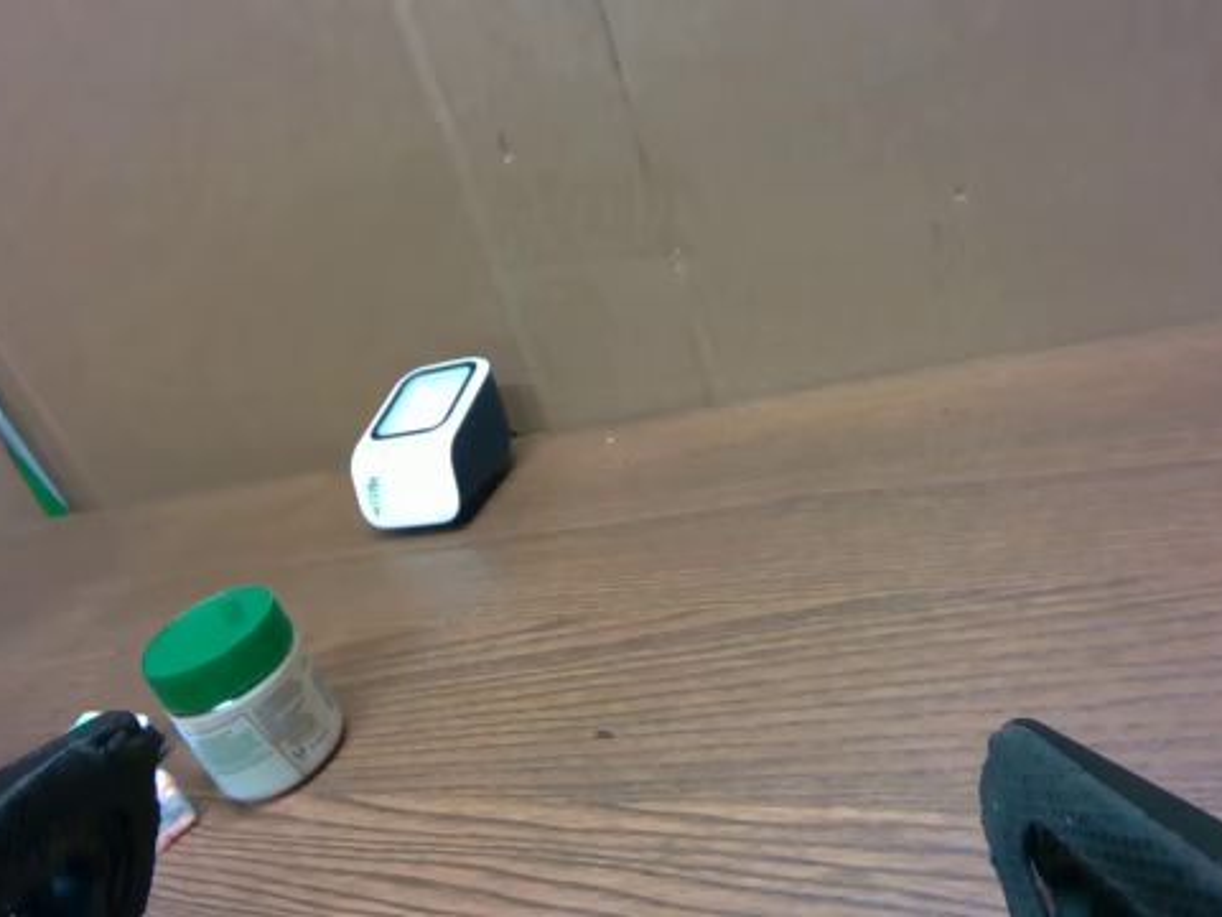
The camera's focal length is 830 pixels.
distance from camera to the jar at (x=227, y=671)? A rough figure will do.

14 inches.

